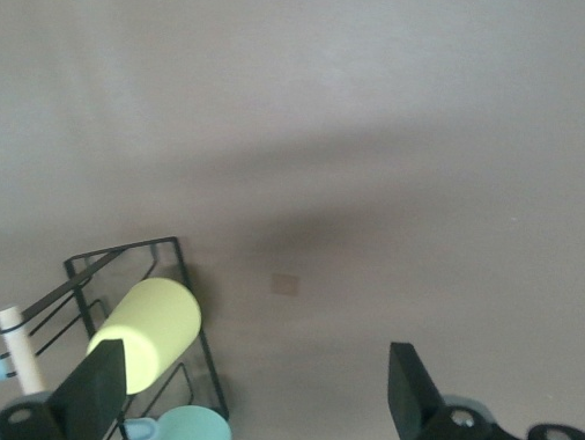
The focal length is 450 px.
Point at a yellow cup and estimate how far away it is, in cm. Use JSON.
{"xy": [150, 331], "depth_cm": 35.2}
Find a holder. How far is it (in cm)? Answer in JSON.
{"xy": [120, 250], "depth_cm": 47.9}
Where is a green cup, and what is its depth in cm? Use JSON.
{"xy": [190, 435], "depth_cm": 41.8}
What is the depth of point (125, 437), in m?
0.37
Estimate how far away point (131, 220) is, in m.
0.48
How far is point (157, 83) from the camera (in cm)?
44.3
